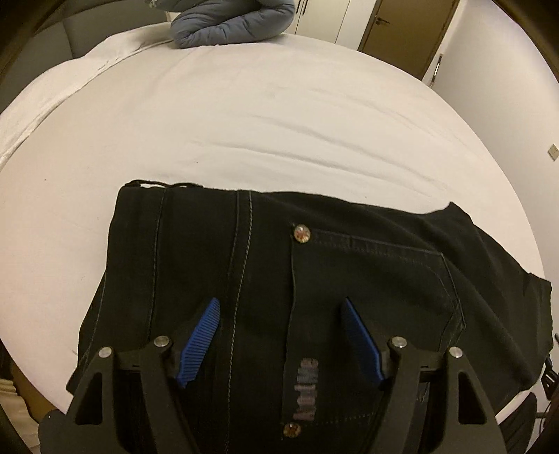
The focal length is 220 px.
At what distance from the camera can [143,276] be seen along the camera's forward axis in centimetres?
12.1

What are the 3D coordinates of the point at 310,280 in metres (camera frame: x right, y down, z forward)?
(0.020, 0.025, 0.132)

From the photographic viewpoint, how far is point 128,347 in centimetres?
9.8

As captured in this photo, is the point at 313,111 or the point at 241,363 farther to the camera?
the point at 313,111

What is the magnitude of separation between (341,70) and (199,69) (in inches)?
13.71

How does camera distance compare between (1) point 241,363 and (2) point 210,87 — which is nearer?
(1) point 241,363

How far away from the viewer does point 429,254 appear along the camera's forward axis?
150 millimetres

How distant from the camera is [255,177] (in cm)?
20.4

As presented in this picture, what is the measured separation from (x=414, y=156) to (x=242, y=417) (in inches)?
15.21

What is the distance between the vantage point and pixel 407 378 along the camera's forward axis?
0.051 m

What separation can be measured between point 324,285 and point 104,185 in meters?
0.240

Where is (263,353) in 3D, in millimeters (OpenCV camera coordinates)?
(-8, 64, 111)

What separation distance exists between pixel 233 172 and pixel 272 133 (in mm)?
84

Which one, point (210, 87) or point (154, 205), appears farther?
point (210, 87)

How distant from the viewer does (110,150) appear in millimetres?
200

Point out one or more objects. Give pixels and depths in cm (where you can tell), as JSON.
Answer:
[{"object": "pillow", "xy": [45, 104]}, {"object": "white bed", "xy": [244, 122], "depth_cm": 24.7}, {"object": "grey-blue puffy jacket", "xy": [230, 24]}]

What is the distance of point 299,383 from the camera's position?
4.04 inches

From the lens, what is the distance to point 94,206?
0.162 metres
